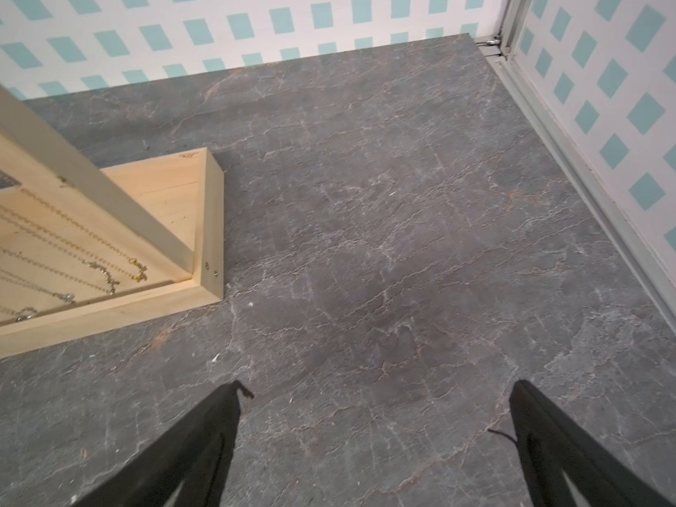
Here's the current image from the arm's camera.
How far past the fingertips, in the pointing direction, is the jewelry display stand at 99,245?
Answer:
4.3 inches or so.
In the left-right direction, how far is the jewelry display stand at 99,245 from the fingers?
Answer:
Estimate: 7.5 inches to the left.
